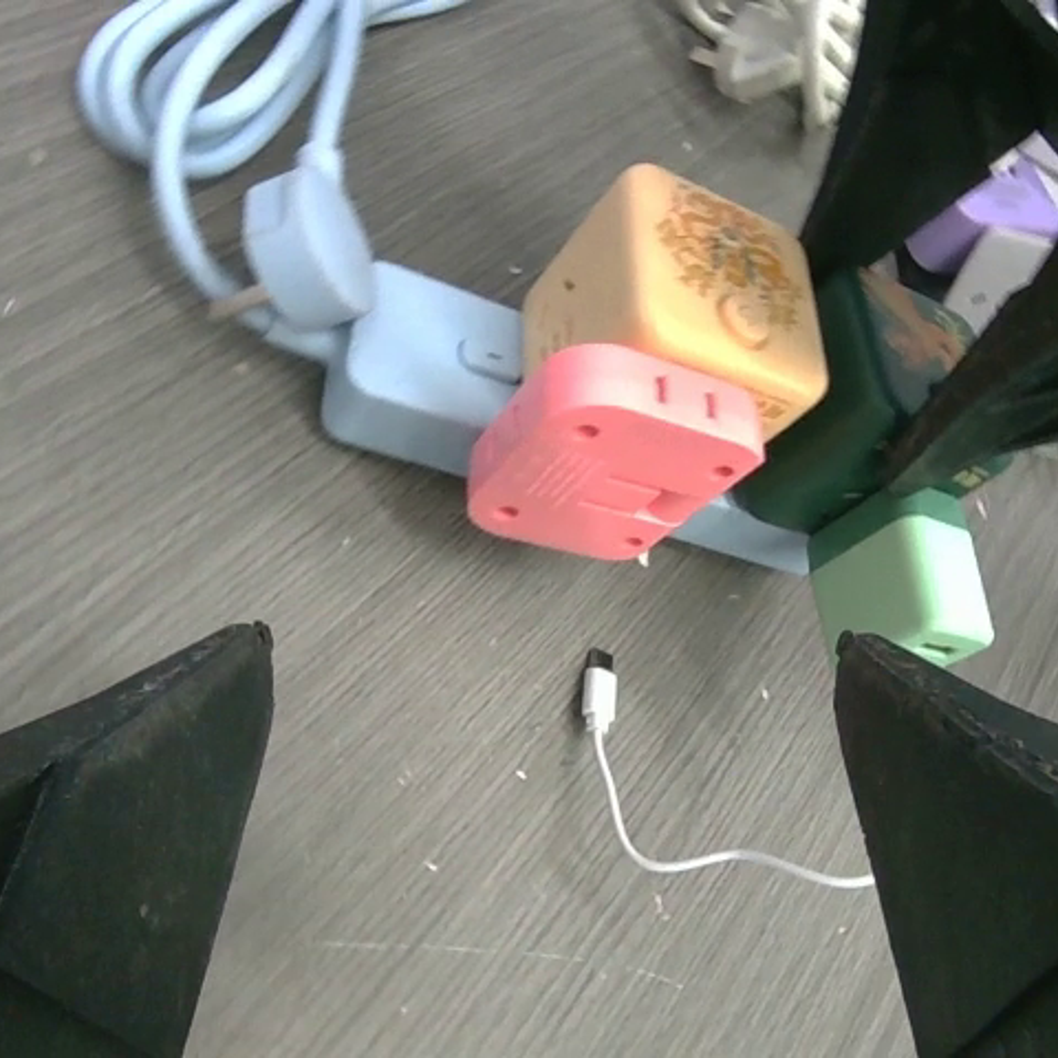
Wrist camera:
Which has more distance from the camera: the pale blue power strip at (x=422, y=380) or the pink plug? Answer in a sentence. -> The pale blue power strip is deeper.
The pink plug — how wide is it in reality? Answer in a sentence. -> It's about 6 centimeters across.
